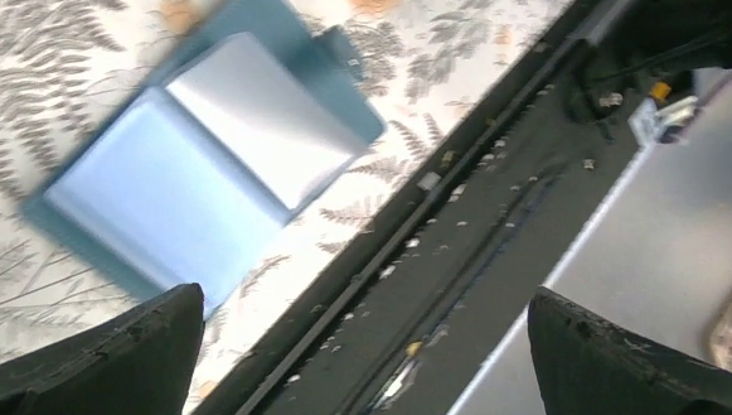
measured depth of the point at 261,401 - 31 cm
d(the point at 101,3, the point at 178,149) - 7 cm
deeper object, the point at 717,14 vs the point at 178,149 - the point at 717,14
